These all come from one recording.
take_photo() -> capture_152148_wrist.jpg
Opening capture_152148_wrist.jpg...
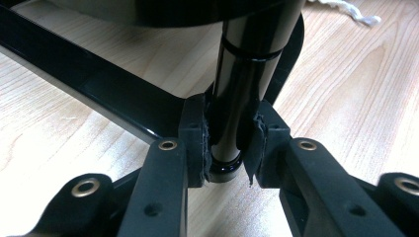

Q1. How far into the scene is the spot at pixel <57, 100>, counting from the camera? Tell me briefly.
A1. Estimated at 132 mm.

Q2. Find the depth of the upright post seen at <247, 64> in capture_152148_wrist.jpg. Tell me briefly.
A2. Approximately 62 mm.

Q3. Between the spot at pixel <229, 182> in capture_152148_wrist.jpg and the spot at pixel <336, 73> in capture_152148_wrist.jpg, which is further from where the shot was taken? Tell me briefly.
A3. The spot at pixel <336, 73> in capture_152148_wrist.jpg is the farther one.

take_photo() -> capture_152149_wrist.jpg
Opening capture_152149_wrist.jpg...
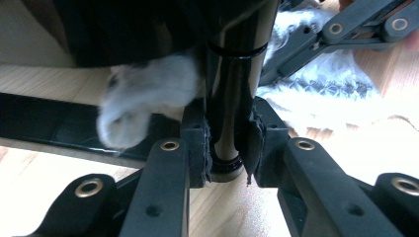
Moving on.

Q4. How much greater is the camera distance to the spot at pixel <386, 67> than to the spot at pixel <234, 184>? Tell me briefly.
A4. Approximately 51 mm.

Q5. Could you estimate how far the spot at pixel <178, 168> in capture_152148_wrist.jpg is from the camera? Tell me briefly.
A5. Around 63 mm.

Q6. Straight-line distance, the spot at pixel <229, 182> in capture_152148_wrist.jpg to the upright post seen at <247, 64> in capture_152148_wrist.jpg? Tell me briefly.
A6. That's roughly 65 mm.

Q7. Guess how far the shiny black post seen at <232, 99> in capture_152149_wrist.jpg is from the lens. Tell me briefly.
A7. I'd say 72 mm.

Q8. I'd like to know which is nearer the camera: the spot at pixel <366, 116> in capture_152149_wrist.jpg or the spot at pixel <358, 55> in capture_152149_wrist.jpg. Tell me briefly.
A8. Pretty sure it's the spot at pixel <366, 116> in capture_152149_wrist.jpg.

